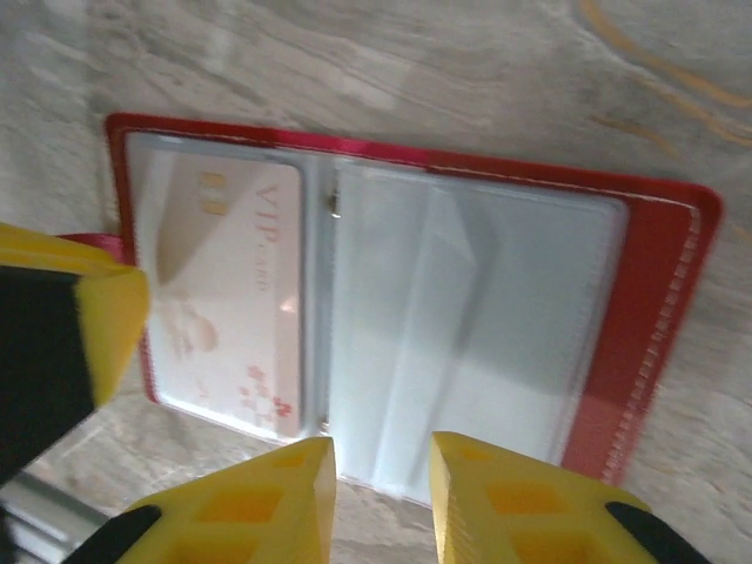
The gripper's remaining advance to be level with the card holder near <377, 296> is 37 millimetres.
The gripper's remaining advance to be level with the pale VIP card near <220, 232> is 55 millimetres.
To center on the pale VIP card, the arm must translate left.
